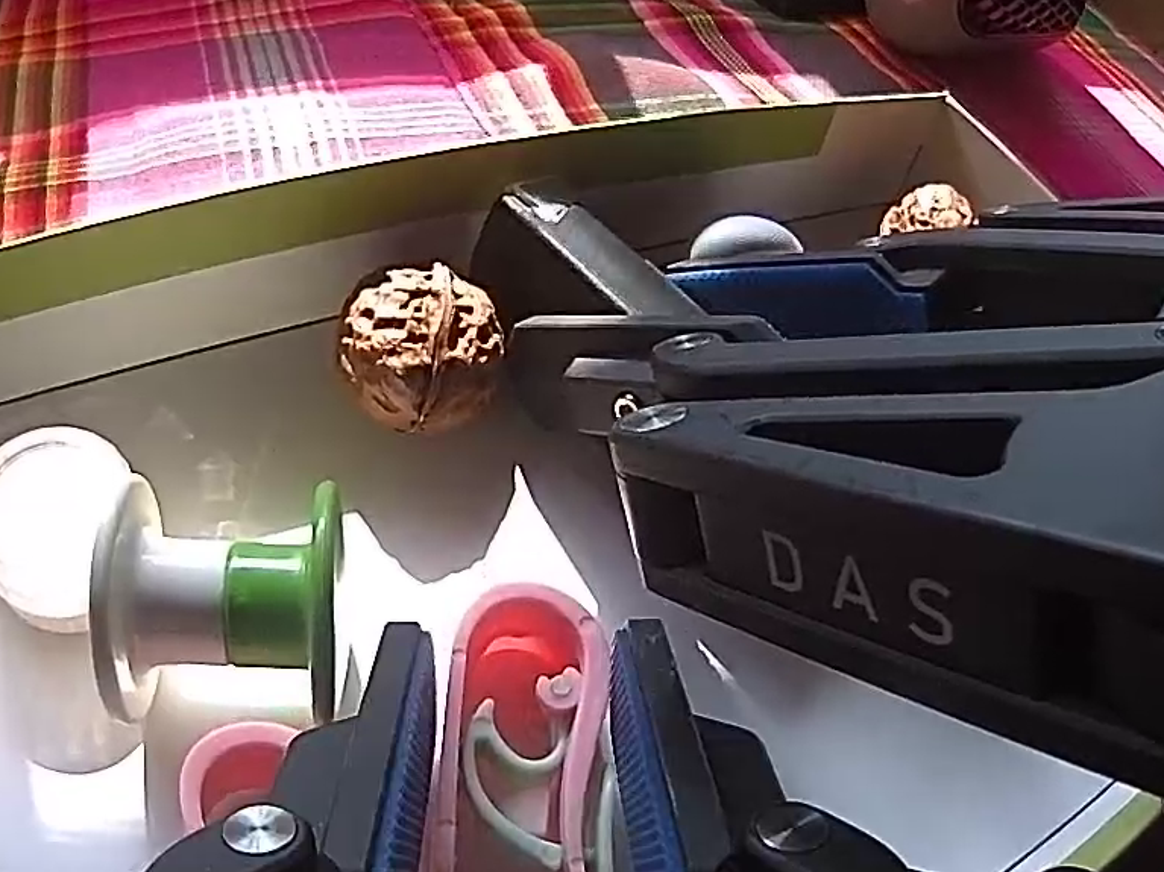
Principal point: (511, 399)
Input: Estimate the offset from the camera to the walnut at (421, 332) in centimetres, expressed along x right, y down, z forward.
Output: (-1.5, -1.3, 14.5)
